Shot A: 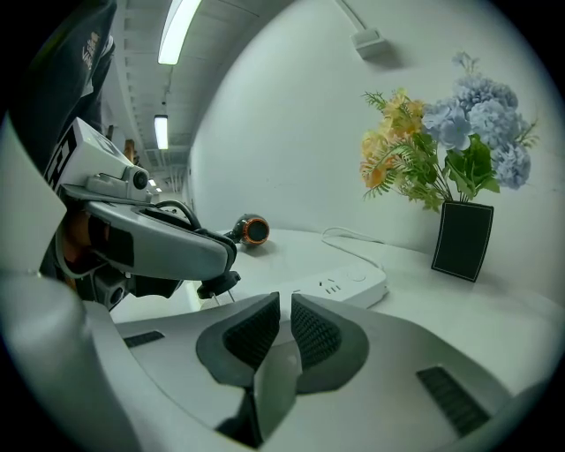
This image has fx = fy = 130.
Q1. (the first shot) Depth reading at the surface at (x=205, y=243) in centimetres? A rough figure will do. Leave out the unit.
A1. 8

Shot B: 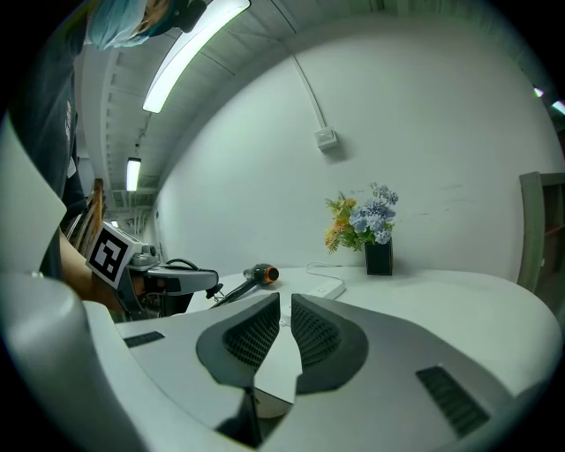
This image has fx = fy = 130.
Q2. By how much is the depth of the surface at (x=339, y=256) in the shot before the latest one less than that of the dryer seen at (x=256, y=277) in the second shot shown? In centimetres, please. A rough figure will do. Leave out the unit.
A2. 23

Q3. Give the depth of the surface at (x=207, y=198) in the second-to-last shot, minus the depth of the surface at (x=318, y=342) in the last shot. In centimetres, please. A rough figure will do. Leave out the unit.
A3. 155

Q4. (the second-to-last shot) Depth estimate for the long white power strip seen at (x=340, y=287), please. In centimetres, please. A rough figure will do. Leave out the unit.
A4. 13

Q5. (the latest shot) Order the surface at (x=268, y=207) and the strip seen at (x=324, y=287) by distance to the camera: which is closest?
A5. strip seen at (x=324, y=287)

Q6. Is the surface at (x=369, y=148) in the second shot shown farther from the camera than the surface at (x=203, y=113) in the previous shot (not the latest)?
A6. nope

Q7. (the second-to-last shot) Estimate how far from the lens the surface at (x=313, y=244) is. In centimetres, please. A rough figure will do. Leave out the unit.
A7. 36

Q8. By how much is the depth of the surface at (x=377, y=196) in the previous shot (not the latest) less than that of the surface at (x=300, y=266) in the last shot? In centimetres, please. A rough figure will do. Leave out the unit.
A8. 40

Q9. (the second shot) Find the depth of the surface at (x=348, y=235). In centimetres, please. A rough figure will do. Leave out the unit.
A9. 41

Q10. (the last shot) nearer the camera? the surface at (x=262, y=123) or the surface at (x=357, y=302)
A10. surface at (x=357, y=302)

